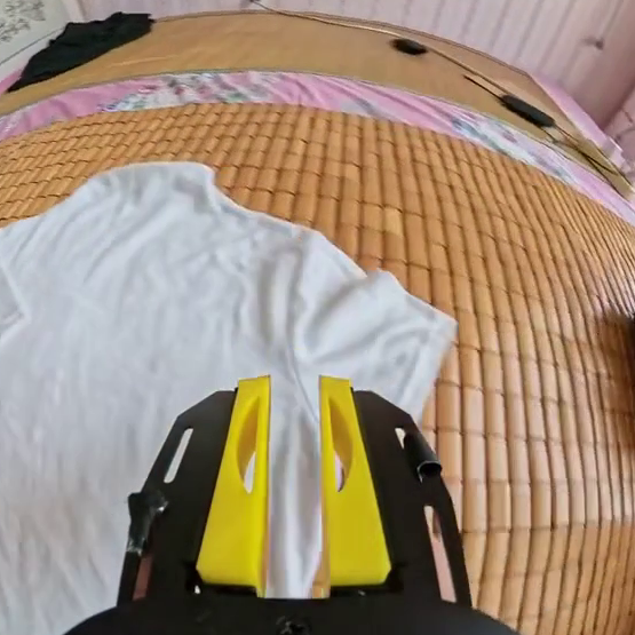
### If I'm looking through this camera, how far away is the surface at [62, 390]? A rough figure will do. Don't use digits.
Two hundred forty-six millimetres

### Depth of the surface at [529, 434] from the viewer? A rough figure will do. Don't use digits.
Two hundred seventy-eight millimetres

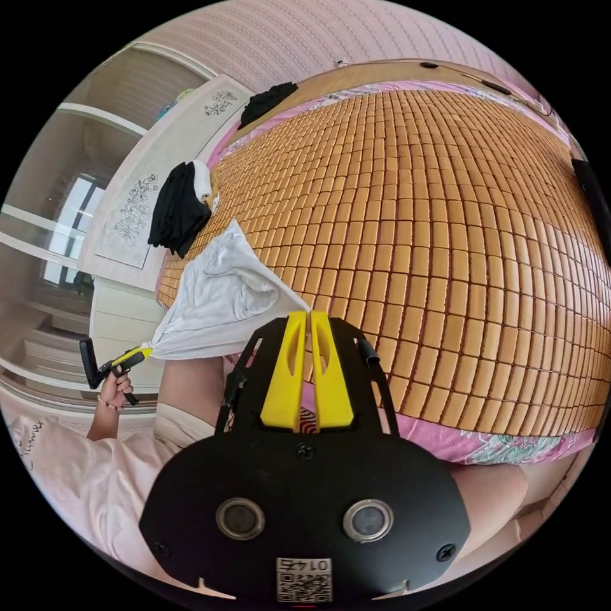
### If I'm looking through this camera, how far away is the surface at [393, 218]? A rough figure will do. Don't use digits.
Two hundred fifty-six millimetres

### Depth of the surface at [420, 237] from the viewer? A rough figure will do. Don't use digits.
Two hundred thirty-one millimetres

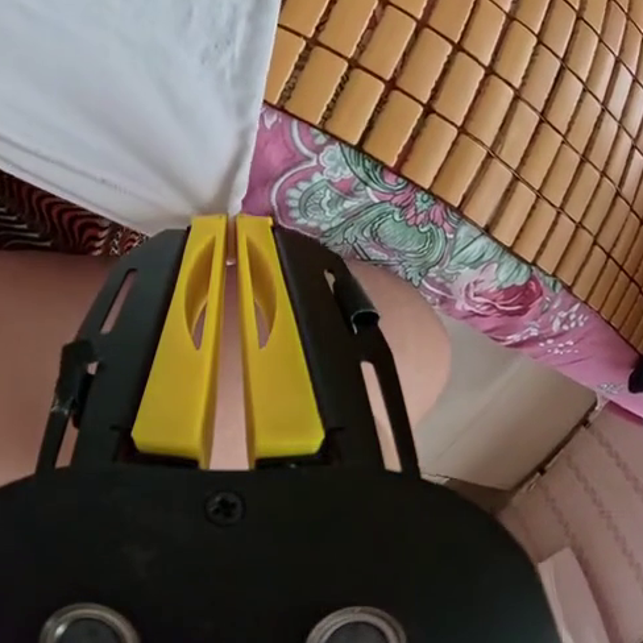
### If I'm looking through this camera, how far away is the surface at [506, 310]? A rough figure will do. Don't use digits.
Three hundred seventeen millimetres

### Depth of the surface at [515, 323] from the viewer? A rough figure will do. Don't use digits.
Three hundred twenty-nine millimetres

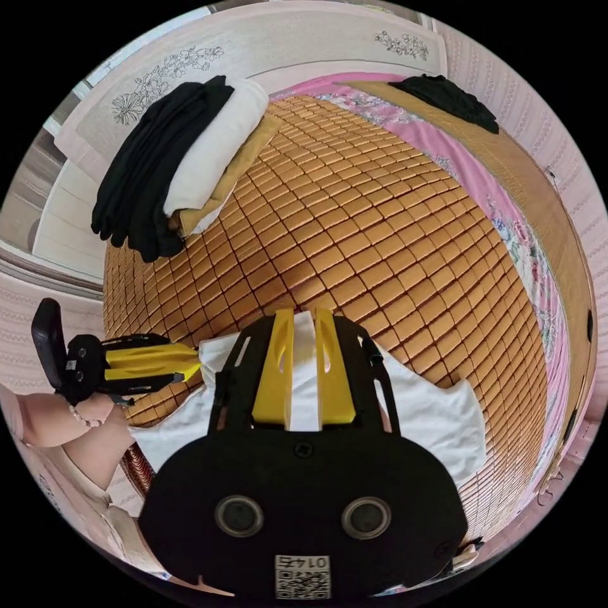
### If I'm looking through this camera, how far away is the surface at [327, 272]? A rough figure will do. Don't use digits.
Two hundred twenty-eight millimetres

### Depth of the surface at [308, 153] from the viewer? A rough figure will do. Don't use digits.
Two hundred seventy-three millimetres

